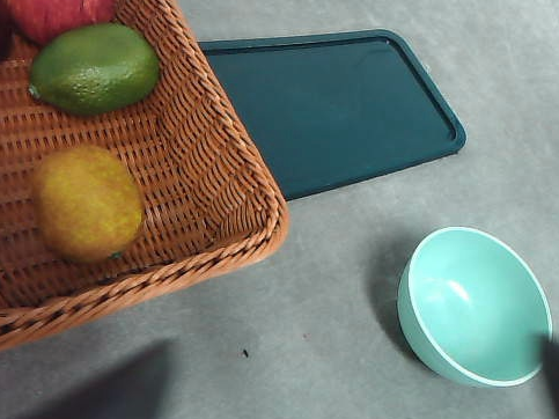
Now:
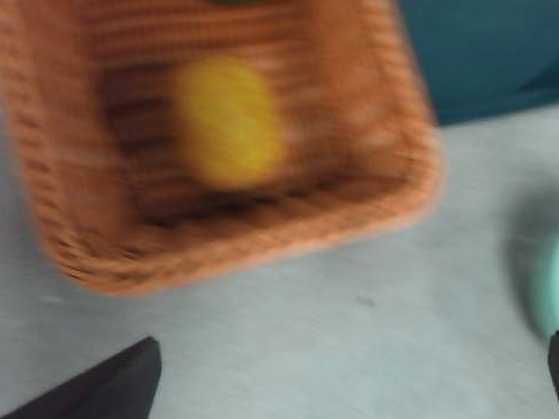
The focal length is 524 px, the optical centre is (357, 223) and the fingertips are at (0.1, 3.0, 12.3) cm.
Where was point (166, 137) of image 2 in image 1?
[35, 228]
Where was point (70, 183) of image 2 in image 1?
out of view
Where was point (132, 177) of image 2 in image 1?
out of view
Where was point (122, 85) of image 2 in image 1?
out of view
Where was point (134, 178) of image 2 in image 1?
[1, 268]
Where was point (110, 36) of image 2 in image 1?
out of view
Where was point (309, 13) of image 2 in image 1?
[161, 117]
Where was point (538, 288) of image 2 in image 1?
[402, 316]
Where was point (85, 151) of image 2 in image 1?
out of view
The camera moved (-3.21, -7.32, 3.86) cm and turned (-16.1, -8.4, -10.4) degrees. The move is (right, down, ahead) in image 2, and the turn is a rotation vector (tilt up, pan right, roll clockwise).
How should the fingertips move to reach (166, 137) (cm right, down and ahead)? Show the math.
Same point in image 1: (35, 228)
Lens distortion: small
Corrected for the turn = (35, 228) rotated by (16.1, 8.4, 10.4) degrees = (137, 32)
Parallax in y = 32 − 137 = -105 px
Pixels from centre = 32 − 223 = -191 px
Depth = (focal length × move down − pixels from centre × move ahead) ÷ parallax = (524 × (-7.32) − (-191) × 3.86) ÷ (-105) = (-3835.68 − (-737.26)) ÷ (-105) = -3098.42 ÷ (-105) = 29.5 cm
Right of the camera = (x − centre x) × depth ÷ focal length = (166 − 357) × 29.5 ÷ 524 = -10.8 cm
Down from the camera = (y − centre y) × depth ÷ focal length = (137 − 223) × 29.5 ÷ 524 = -4.8 cm
Offset = (right, down, depth) − fingertips = (-10.8, -4.8, 29.5) − (0.1, 3.0, 12.3) = (-10.9, -7.8, 17.2) cm
Between the fingers? no
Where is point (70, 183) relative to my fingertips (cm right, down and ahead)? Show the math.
Same point in image 1: out of view, so can't triangulate
Depth by eye ≈ 23.8 cm
Right of the camera = (x − centre x) × depth ÷ focal length = (70 − 357) × 23.8 ÷ 524 = -13.0 cm
Down from the camera = (y − centre y) × depth ÷ focal length = (183 − 223) × 23.8 ÷ 524 = -1.8 cm
Offset = (right, down, depth) − fingertips = (-13.0, -1.8, 23.8) − (0.1, 3.0, 12.3) = (-13.1, -4.8, 11.5) cm
Between the fingers? no
